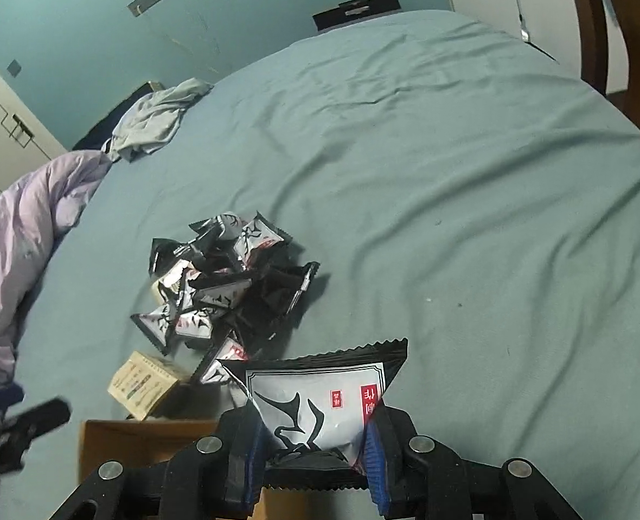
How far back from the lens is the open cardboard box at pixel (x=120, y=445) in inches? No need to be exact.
9 in.
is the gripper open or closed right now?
it's partly closed, with its jaws on either side of a packet.
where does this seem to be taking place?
it looks like a bedroom, with things laid out on a bed covered by a wrinkled greenish sheet.
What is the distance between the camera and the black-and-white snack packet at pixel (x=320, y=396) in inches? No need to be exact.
4 in.
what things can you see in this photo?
there's a pile of small shiny packets, a cardboard box, a small cream-coloured block-like item, some crumpled fabric and a gripper.
